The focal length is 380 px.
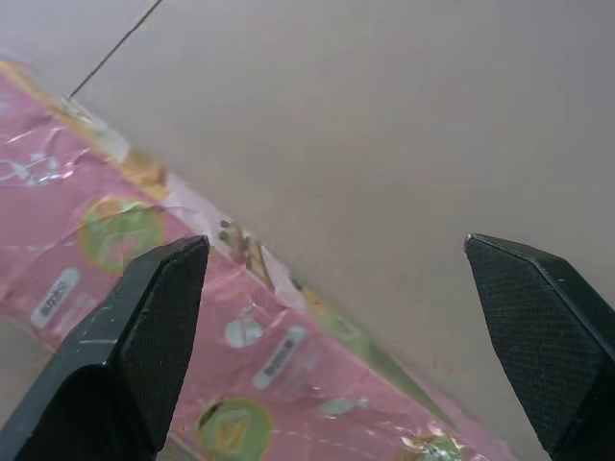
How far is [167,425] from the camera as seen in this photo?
2.83 inches

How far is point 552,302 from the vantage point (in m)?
0.067

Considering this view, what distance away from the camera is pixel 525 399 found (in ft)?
0.248

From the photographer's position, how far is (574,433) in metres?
0.063

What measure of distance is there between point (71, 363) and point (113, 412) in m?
0.011

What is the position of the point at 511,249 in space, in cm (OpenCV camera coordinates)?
(4.6, 0.4, 8.4)

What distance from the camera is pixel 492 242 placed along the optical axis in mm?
92

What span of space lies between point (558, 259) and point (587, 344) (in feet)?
0.067

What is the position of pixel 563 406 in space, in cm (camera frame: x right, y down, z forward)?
(4.4, 3.0, 6.5)

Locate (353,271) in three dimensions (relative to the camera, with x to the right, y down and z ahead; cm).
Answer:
(2.1, 1.8, 17.2)

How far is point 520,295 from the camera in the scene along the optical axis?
0.078 metres

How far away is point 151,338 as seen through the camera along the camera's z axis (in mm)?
66

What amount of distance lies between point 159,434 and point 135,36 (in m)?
0.201

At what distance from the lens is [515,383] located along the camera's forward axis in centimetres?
7.9

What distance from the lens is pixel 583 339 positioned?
0.198ft
